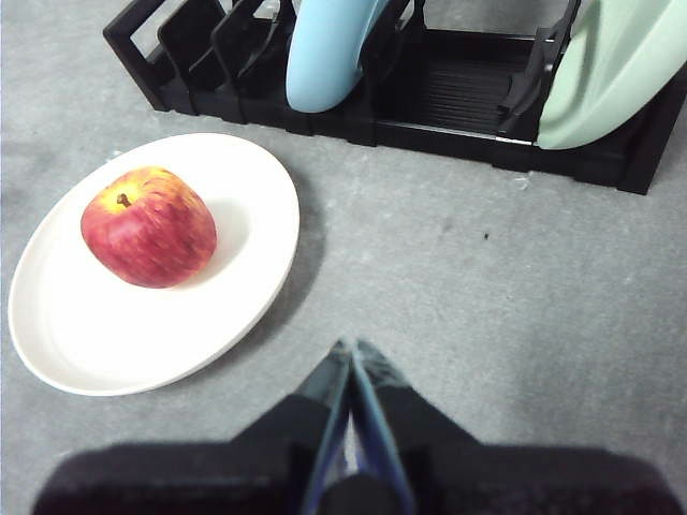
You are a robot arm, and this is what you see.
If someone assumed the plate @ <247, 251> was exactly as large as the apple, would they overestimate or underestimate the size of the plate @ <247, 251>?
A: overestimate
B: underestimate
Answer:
B
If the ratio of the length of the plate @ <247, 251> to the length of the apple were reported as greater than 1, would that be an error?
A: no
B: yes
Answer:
A
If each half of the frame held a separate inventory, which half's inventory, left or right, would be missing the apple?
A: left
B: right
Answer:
B
